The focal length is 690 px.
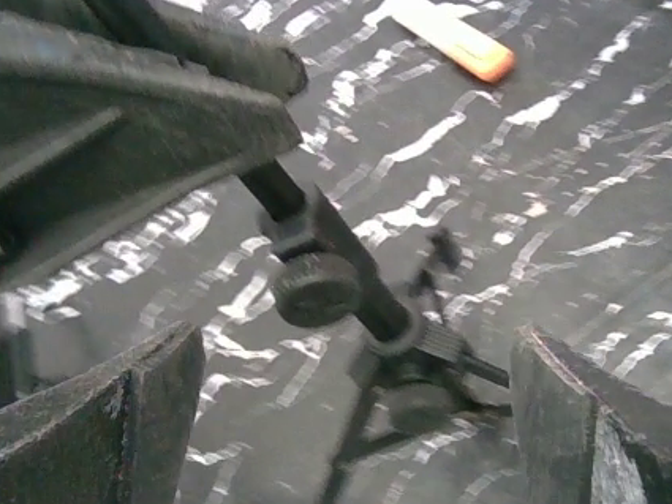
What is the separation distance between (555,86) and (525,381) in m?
0.296

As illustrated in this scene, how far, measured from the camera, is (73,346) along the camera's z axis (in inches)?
17.86

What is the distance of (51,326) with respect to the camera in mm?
478

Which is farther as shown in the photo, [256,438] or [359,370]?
[256,438]

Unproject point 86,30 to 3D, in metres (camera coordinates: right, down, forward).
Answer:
(-0.052, -0.046, 0.147)

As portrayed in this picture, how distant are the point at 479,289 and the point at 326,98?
205 millimetres

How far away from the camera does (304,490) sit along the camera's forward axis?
1.034 feet

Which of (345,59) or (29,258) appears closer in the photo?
(29,258)

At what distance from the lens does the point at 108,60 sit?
5.29 inches

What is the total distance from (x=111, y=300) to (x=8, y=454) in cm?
39.8

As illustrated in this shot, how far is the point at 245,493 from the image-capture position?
0.329 m

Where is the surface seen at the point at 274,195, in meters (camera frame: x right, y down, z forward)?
(-0.015, -0.014, 0.172)

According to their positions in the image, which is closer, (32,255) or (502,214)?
(32,255)

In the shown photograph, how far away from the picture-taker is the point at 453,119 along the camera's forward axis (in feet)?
1.325

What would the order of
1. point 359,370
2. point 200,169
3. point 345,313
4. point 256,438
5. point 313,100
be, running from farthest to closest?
point 313,100, point 256,438, point 359,370, point 345,313, point 200,169

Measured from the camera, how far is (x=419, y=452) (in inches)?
11.75

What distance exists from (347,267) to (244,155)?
0.134 feet

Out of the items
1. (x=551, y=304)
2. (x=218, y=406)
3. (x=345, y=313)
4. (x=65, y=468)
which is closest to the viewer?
(x=65, y=468)

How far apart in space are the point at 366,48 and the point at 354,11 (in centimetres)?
4.9

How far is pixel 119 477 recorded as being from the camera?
102 millimetres

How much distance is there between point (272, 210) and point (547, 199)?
20.6 cm

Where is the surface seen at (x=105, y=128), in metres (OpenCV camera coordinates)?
(-0.046, -0.025, 0.142)

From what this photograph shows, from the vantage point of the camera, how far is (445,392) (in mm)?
233
